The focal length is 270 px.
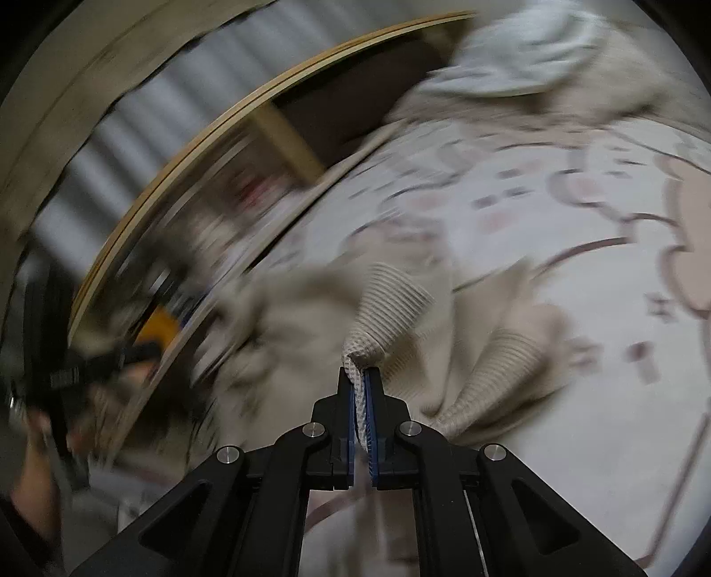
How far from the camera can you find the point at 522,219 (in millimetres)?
267

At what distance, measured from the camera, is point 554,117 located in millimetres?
325

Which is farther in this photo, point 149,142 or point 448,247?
point 149,142

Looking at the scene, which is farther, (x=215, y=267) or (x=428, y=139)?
(x=215, y=267)

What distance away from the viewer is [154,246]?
0.513 meters

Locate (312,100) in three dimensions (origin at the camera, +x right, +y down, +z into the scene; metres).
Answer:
(-0.109, -0.484, 0.512)

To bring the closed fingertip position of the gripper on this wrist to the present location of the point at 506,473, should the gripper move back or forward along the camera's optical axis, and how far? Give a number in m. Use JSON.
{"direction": "back", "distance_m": 0.076}

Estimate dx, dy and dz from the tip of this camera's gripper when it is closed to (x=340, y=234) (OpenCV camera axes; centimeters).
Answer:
(-3.0, -14.9, 29.9)

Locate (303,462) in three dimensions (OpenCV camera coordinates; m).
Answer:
(-0.015, 0.042, 0.063)

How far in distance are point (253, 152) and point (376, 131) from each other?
32.0cm

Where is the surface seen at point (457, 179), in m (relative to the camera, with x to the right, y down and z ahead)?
(0.154, -0.194, 0.376)

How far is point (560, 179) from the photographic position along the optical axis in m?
0.268

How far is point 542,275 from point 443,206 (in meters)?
0.185

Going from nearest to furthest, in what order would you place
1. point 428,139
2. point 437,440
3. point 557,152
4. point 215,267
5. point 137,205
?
point 437,440
point 557,152
point 137,205
point 428,139
point 215,267

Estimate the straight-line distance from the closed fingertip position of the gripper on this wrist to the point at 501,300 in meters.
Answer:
0.117

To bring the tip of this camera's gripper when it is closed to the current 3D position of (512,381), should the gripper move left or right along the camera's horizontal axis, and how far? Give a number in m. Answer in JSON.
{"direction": "right", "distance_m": 0.070}

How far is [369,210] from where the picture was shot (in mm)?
434

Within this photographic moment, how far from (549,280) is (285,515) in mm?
259

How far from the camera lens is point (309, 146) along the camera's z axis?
55.7 centimetres

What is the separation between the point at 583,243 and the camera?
0.662 feet

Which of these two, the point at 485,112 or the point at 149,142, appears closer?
the point at 485,112

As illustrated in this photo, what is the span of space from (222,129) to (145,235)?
0.306m

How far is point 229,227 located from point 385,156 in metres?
0.406

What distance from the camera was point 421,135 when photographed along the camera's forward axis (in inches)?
20.89

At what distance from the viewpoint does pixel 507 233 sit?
26.7 cm

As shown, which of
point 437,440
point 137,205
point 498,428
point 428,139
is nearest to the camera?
point 437,440

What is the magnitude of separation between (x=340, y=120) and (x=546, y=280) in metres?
0.603
